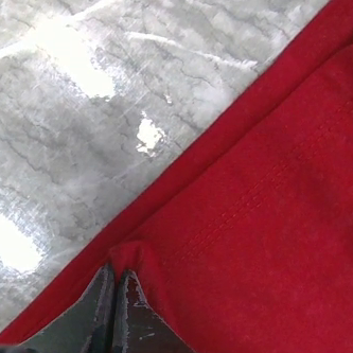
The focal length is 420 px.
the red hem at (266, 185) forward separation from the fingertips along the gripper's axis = 3.2 cm
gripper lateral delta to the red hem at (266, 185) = right 5.5 cm
